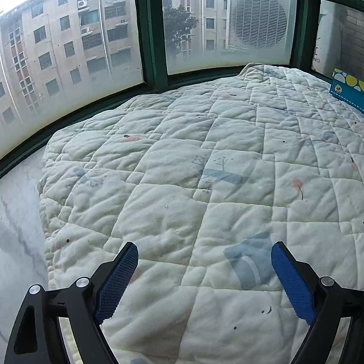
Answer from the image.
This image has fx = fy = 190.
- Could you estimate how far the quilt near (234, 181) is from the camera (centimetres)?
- 18.0 cm
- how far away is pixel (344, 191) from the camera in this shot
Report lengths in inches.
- 6.1 in
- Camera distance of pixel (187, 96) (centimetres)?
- 34.1 cm
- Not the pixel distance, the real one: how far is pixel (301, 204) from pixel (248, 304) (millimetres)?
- 109 mm
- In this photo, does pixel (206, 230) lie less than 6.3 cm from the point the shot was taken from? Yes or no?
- no
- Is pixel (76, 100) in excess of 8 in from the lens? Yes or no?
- yes
